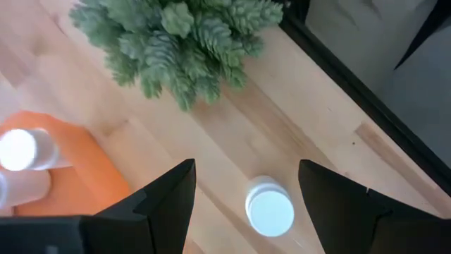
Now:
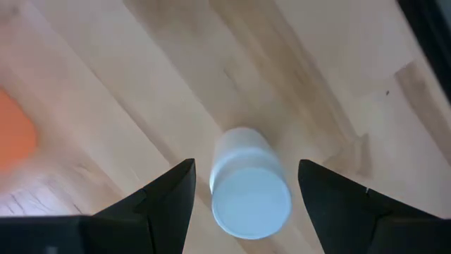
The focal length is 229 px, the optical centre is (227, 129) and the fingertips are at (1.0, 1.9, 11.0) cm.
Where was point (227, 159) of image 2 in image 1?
[254, 191]
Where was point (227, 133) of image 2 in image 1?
[252, 180]
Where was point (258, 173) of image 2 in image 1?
[273, 195]
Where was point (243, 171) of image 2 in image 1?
[264, 194]
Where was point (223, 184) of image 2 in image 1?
[253, 205]
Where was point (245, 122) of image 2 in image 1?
[263, 172]
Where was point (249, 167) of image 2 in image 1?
[267, 192]
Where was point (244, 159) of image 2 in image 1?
[264, 189]
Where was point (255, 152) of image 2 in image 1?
[270, 185]
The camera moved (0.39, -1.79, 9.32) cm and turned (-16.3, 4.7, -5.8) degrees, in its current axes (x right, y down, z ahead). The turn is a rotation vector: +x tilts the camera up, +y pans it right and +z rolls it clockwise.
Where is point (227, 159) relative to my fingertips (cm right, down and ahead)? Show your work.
Same point in image 1: (254, 191)
Lens distortion: small
Corrected for the turn = (254, 191) rotated by (16.3, -4.7, 5.8) degrees = (231, 126)
Disparity in y = 126 - 159 = -33 px
Pixels from centre = 126 - 129 = -3 px
Depth = (focal length * move down - pixels from centre * move ahead) / disparity = (229 * (-1.79) - (-3) * 9.32) / (-33) = (-409.91 - (-27.96)) / (-33) = -381.95 / (-33) = 11.6 cm
Right of the camera = (x - centre x) * depth / focal length = (227 - 227) * 11.6 / 229 = 0.0 cm
Down from the camera = (y - centre y) * depth / focal length = (159 - 129) * 11.6 / 229 = 1.5 cm
From the fingertips = (right, down, depth) - fingertips = (0.0, 1.5, 11.6) - (1.0, 1.9, 11.0) = (-1.0, -0.4, 0.6) cm
Between the fingers? maybe
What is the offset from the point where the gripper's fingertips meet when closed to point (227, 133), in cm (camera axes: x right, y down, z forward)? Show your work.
Same point in image 1: (252, 180)
Lens distortion: small
Corrected for the turn = (252, 180) rotated by (16.3, -4.7, 5.8) degrees = (231, 115)
Disparity in y = 115 - 133 = -18 px
Pixels from centre = 115 - 129 = -14 px
Depth = (focal length * move down - pixels from centre * move ahead) / disparity = (229 * (-1.79) - (-14) * 9.32) / (-18) = (-409.91 - (-130.48)) / (-18) = -279.43 / (-18) = 15.5 cm
Right of the camera = (x - centre x) * depth / focal length = (227 - 227) * 15.5 / 229 = 0.0 cm
Down from the camera = (y - centre y) * depth / focal length = (133 - 129) * 15.5 / 229 = 0.3 cm
From the fingertips = (right, down, depth) - fingertips = (0.0, 0.3, 15.5) - (1.0, 1.9, 11.0) = (-1.0, -1.6, 4.5) cm
Between the fingers? no
